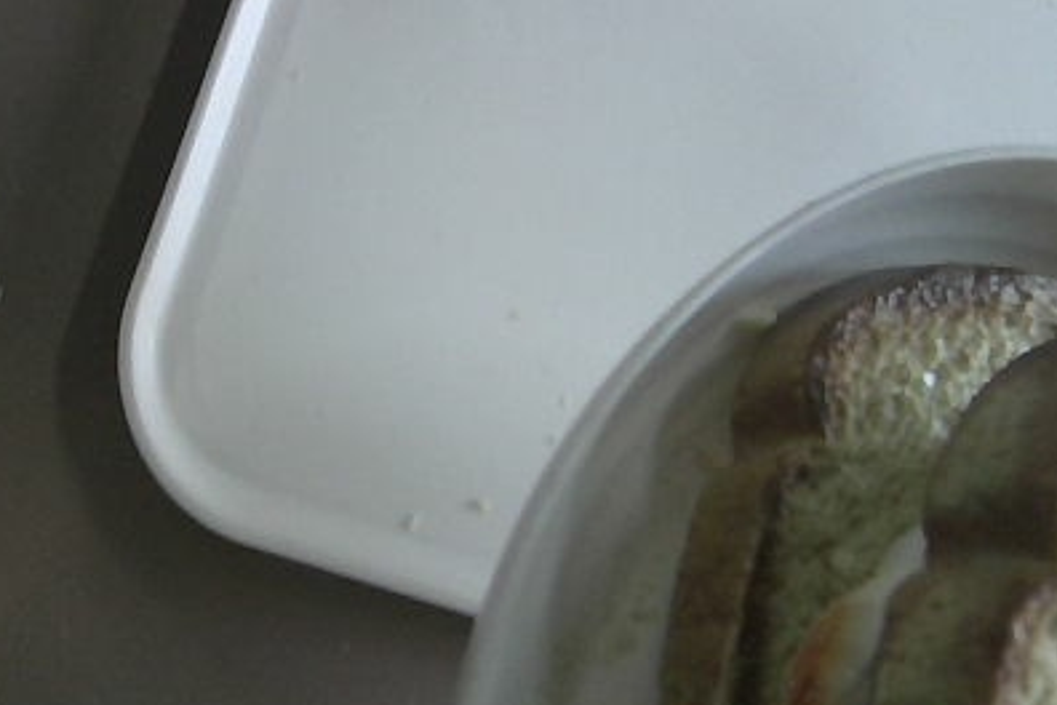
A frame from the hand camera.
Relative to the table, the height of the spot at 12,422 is 0.0 in.
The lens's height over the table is 9.2 in.
